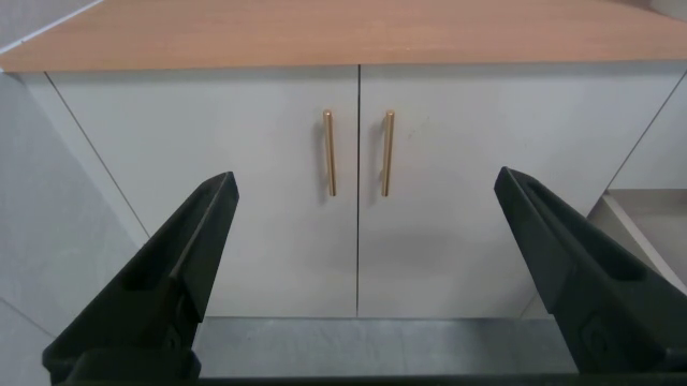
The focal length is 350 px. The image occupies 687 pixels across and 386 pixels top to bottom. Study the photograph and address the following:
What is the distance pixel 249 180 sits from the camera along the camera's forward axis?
51.1 cm

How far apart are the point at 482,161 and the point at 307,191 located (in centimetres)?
25.5

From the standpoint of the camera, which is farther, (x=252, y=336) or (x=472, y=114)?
(x=252, y=336)

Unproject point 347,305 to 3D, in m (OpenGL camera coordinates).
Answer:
(0.011, -0.240, -0.779)

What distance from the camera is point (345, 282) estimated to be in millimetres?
707

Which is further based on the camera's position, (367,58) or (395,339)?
(395,339)

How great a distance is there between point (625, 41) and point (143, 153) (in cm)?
60.5

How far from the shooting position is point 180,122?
0.440 meters

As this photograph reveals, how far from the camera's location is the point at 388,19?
437 millimetres

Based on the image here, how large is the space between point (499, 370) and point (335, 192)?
658mm

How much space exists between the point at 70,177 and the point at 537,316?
38.59 inches

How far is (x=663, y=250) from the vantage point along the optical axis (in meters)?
0.639

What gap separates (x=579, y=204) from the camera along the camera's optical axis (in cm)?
56.2

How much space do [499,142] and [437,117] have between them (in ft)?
0.327

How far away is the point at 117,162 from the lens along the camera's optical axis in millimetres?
492

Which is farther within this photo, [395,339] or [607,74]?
[395,339]

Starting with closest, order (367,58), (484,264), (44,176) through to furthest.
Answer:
(367,58) < (44,176) < (484,264)

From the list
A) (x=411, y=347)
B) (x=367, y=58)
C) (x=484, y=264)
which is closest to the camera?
(x=367, y=58)

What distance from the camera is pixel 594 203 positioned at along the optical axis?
0.557m

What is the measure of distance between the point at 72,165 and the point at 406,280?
595mm

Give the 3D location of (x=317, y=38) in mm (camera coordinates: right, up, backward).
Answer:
(-28, 177, -386)

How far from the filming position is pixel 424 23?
425mm

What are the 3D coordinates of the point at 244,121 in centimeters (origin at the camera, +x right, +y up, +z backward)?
(-12.4, 9.6, -43.9)
